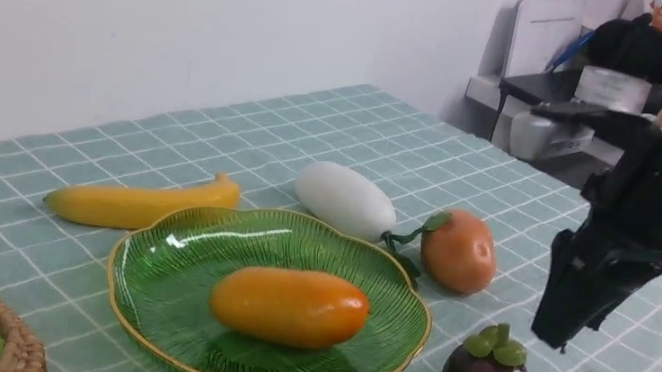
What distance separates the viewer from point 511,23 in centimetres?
153.2

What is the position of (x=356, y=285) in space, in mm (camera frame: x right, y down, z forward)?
(21, 83, 677)

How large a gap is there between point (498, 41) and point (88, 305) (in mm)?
1081

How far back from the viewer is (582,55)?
164.3 cm

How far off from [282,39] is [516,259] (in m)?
0.444

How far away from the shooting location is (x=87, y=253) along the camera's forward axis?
706 mm

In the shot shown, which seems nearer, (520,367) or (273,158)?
(520,367)

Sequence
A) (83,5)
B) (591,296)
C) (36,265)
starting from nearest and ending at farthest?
1. (591,296)
2. (36,265)
3. (83,5)

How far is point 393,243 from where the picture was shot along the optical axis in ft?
2.539

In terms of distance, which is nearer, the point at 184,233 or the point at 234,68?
the point at 184,233

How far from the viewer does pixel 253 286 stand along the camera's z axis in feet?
2.002

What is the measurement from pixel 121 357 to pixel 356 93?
2.539 feet

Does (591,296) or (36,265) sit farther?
(36,265)

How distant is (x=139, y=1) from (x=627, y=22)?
935 mm

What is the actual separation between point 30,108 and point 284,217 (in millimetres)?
329

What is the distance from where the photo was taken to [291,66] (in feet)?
3.774

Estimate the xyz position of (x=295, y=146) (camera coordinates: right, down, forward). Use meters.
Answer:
(-0.046, -0.051, 1.036)

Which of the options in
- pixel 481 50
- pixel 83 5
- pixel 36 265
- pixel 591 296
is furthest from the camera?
pixel 481 50

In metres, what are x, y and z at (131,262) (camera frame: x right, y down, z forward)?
(-0.161, 0.062, 0.647)

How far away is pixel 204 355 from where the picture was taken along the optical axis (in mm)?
599

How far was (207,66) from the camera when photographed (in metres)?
1.030

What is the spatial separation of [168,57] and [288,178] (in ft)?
0.678

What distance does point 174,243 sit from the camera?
0.693 meters
